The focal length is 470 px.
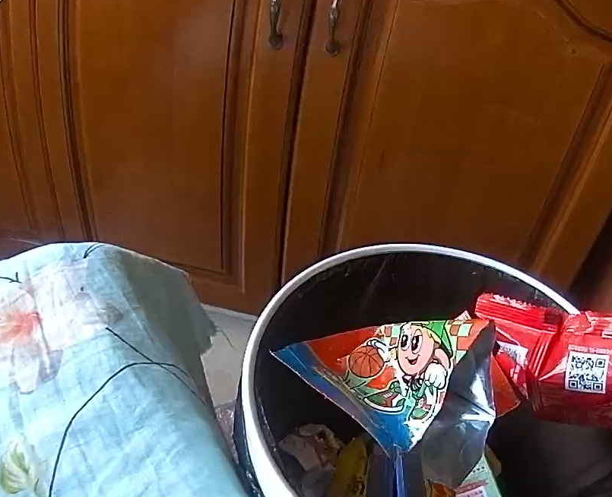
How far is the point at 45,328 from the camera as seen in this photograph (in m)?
0.23

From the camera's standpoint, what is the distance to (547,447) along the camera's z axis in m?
0.24

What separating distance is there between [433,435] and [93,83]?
702mm

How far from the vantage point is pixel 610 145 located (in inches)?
19.43

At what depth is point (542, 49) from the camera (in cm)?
46.0

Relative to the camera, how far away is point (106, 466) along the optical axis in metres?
0.17

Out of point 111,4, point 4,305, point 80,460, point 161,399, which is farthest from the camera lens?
point 111,4

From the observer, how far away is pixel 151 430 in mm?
187

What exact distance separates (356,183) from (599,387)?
492 millimetres

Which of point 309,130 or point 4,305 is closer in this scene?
point 4,305

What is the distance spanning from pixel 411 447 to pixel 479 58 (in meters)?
0.49

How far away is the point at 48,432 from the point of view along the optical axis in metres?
0.18

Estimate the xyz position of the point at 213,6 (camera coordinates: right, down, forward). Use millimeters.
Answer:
(-127, -310, 534)

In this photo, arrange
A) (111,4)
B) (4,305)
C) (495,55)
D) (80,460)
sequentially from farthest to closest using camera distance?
(111,4) > (495,55) > (4,305) > (80,460)

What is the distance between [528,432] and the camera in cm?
25.2

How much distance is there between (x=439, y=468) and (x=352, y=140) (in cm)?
52.2

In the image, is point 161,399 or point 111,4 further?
point 111,4

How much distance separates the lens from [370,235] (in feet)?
2.22

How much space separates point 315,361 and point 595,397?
0.13 m

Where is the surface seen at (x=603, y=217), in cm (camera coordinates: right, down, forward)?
(39.9, -6.0, 55.3)

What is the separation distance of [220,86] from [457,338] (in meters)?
0.54

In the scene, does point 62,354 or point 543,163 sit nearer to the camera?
point 62,354

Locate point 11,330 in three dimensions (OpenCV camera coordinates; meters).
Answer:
(-0.167, 0.035, 0.223)
